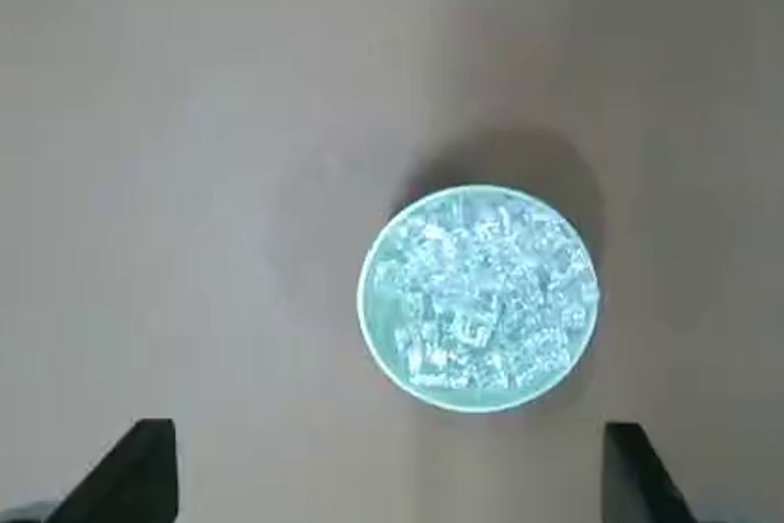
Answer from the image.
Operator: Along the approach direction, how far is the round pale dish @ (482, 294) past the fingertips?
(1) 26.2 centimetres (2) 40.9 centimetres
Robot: (1) 26.2 centimetres
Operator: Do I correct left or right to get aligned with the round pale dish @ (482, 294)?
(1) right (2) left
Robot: (1) right
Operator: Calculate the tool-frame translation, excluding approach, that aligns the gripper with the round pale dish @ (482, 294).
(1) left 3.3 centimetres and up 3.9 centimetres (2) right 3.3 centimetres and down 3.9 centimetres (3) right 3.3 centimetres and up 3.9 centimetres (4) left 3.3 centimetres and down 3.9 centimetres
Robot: (2) right 3.3 centimetres and down 3.9 centimetres
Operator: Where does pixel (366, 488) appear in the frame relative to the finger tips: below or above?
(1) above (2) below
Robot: (2) below
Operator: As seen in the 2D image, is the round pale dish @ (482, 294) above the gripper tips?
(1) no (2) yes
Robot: (2) yes
